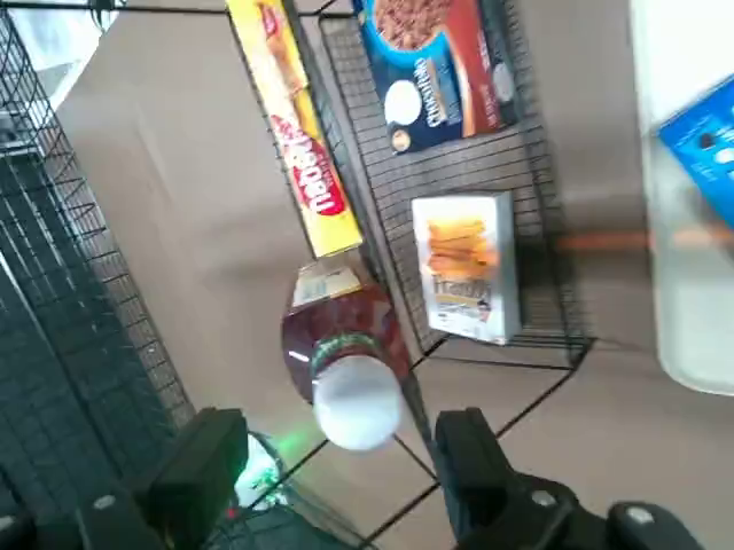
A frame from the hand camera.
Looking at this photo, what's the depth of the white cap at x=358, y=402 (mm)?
Roughly 198 mm
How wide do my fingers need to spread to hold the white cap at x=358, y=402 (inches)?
Roughly 1.6 in
